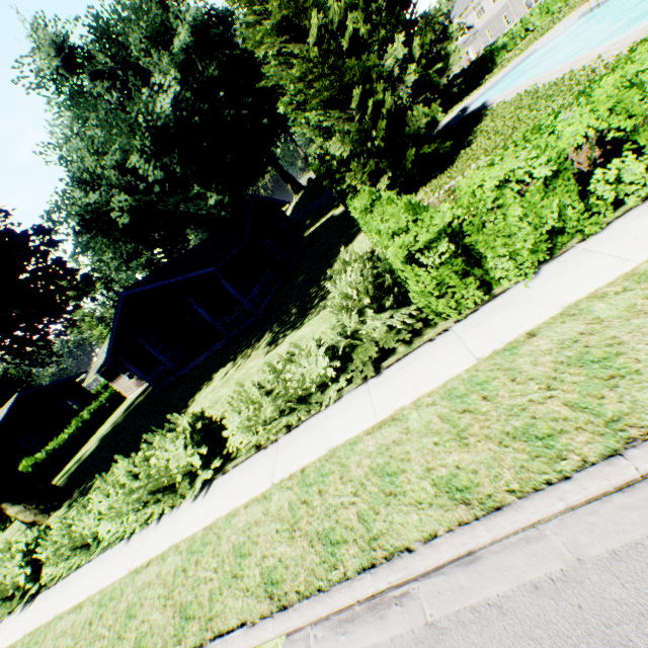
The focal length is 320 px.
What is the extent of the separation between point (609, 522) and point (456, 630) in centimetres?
152

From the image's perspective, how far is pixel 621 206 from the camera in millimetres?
5148

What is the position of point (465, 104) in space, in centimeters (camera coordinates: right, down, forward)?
(1243, -1929, 2852)

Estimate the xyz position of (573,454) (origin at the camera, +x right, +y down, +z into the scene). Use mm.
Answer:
(2288, 1193, 2971)

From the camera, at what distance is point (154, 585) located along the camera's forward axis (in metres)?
5.73

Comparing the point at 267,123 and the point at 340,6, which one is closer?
the point at 340,6

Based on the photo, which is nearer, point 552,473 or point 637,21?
point 552,473

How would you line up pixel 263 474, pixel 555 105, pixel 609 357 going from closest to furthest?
pixel 609 357 → pixel 263 474 → pixel 555 105

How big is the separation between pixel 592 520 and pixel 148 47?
37.0 metres

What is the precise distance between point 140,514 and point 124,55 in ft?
124

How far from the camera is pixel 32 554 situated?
933 cm

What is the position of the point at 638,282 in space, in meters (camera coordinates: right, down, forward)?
(3.73, -0.49, 3.85)

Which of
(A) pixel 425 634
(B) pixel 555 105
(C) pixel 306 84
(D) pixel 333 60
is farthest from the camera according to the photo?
(C) pixel 306 84

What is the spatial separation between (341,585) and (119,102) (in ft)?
130

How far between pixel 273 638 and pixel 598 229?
6.92 metres

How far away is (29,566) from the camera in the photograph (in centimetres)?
898

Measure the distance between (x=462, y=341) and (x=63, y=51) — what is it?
37.0 m

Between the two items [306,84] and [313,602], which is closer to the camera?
[313,602]

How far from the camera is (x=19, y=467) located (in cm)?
2628

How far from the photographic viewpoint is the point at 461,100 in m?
32.6

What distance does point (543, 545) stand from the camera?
8.96ft

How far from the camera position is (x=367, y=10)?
1184 inches

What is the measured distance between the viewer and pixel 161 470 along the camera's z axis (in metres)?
7.13
